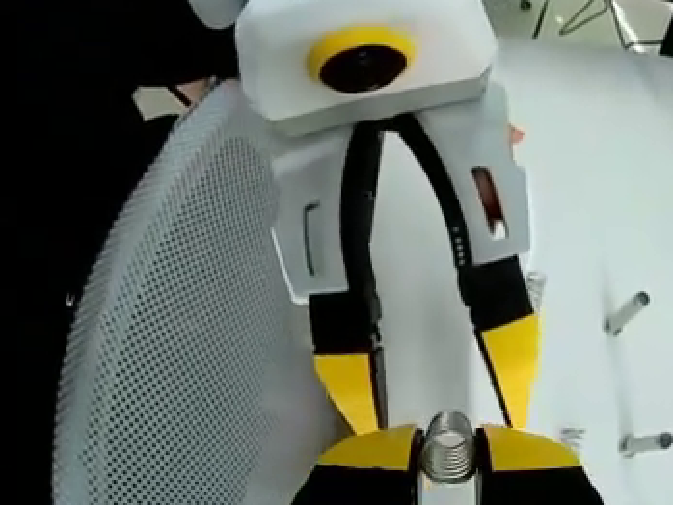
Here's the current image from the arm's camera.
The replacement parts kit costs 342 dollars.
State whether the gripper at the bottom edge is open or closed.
Closed around a spring
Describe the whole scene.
A gripper with yellow-and-black fingertips at the bottom edge holds a metal coil spring, and another white, black and yellow gripper-like device extends down from the top. On the right, metal pins and loose springs are on a white surface. A pale perforated mesh surface curves along the left, next to a very dark area.
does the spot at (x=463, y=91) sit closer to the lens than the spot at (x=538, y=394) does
yep
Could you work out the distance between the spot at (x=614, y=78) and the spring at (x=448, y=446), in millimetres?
~508 millimetres
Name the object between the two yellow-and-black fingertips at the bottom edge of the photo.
A metal coil spring
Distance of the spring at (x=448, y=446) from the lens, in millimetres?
~104 millimetres
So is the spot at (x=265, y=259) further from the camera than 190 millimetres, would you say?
yep
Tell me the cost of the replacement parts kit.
The replacement parts kit costs 342 dollars.
